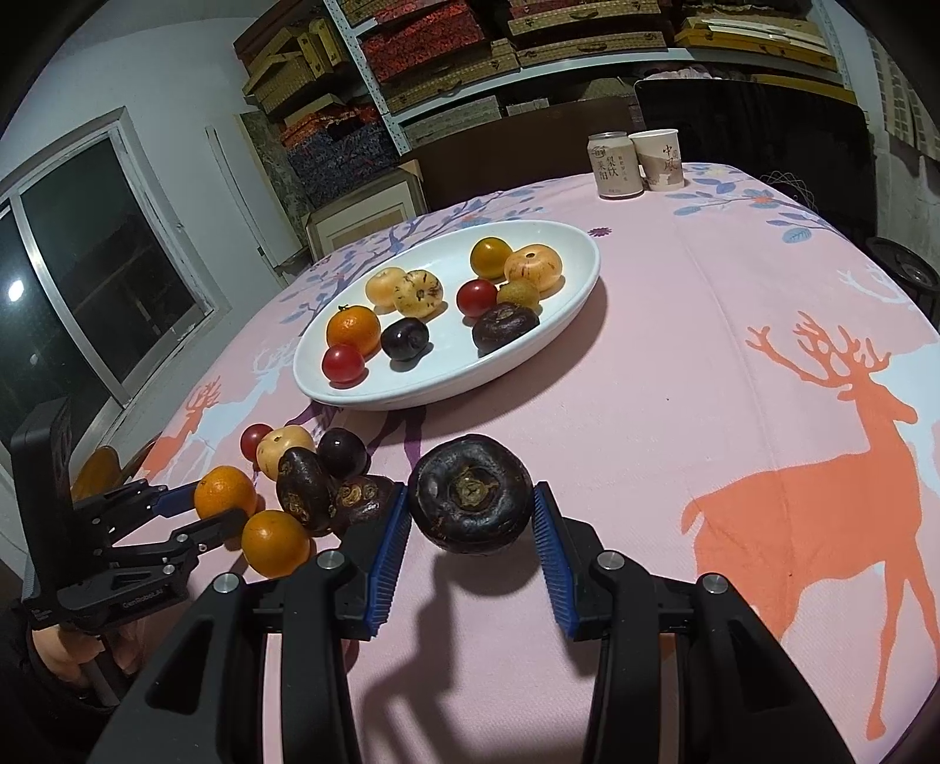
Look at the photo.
**If the wrist rolled 180 degrees so the camera is upside down, would the red tomato at (477, 295) show up to the right or left of the paper cup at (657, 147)?**
Right

**To get the paper cup sharp after focusing on the dark round fruit at (468, 489), would the focus have to move closer in?**
No

**To pass between the red tomato at (477, 295) and the paper cup without going around either, which side of the paper cup should the fingers skim past, left or right?**
Left

**Moving straight from the camera at a steady speed, which of the red tomato at (477, 295) or the dark round fruit at (468, 489) would be reached sooner?**
The dark round fruit

